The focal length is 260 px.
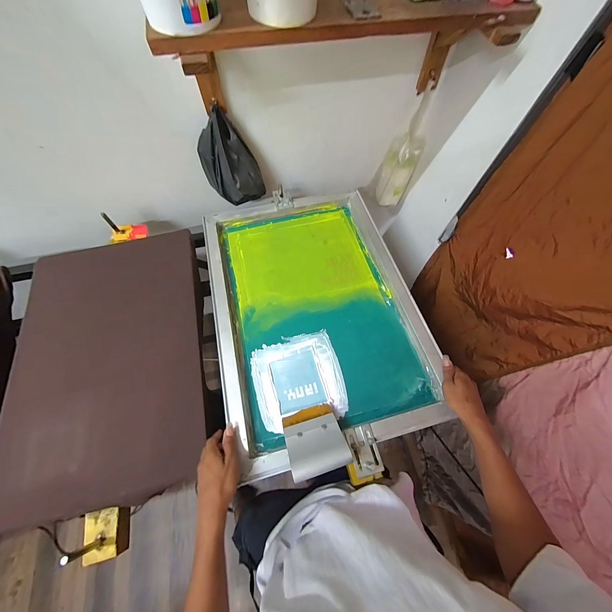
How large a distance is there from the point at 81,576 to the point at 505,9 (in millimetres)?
2105

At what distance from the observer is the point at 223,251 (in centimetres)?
71.8

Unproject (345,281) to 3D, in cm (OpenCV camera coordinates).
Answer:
(10.2, -6.5, 68.7)

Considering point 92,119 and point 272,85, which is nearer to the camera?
point 272,85

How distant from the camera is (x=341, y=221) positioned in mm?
775

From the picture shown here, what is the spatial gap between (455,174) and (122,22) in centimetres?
90.1

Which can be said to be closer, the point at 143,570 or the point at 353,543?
the point at 353,543

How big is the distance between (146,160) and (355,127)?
2.174 ft

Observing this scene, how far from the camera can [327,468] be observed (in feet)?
1.391

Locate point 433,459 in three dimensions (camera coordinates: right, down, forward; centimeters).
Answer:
(50.4, 60.7, 104.1)

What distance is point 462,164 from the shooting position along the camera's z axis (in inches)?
27.32

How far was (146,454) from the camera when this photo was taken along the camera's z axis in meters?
0.514

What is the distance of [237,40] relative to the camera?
0.411 metres

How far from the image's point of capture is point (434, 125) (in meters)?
0.769

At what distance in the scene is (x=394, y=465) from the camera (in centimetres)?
125.4

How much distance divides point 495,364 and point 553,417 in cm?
16.7

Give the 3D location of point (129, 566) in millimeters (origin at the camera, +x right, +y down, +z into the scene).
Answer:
(-726, 1070, 1082)

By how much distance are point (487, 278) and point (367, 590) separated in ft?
2.230

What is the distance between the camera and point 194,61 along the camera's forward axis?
0.395 metres

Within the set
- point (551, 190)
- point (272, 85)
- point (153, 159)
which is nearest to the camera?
point (551, 190)

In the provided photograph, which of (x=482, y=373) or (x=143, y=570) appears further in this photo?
(x=143, y=570)

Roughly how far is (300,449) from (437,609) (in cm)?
27.0

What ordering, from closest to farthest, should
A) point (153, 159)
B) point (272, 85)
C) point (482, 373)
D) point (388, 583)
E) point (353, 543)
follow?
point (388, 583)
point (353, 543)
point (272, 85)
point (482, 373)
point (153, 159)
